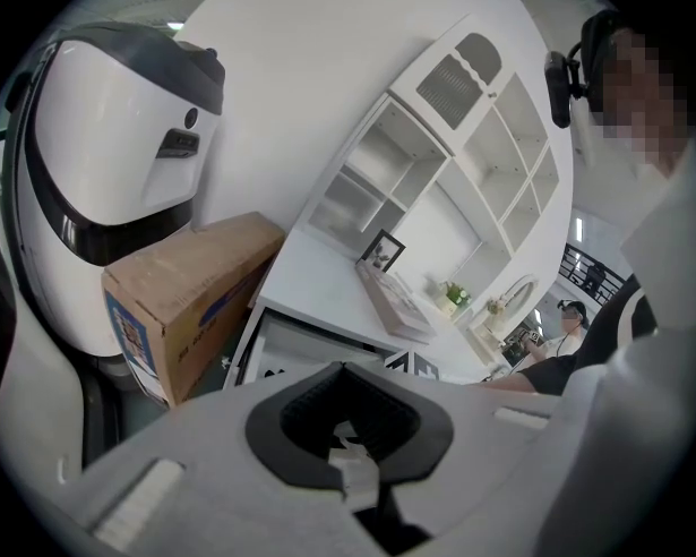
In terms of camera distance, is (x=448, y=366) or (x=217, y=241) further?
(x=448, y=366)

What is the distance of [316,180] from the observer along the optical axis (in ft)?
2.164

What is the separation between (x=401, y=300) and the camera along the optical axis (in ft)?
1.475

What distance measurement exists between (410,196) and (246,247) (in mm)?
577

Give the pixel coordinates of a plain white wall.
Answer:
(288, 83)

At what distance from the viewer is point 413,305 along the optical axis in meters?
0.495

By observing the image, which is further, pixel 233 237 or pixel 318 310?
pixel 233 237

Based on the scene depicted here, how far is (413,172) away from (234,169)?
759mm

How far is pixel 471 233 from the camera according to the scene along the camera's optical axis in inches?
36.28

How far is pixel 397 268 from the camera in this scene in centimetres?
97.0

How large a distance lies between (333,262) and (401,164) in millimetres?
595

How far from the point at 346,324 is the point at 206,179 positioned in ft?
2.829

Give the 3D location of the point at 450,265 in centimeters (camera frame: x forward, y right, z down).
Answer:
(102.6, 67.7, -8.7)

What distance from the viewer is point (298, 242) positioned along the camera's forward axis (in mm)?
448

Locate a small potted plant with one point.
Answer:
(450, 294)

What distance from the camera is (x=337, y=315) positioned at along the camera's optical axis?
290 millimetres

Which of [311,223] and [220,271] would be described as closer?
[220,271]

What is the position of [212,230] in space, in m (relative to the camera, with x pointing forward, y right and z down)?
(0.369, -0.356, -0.129)

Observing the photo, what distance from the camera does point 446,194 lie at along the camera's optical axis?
0.777 metres
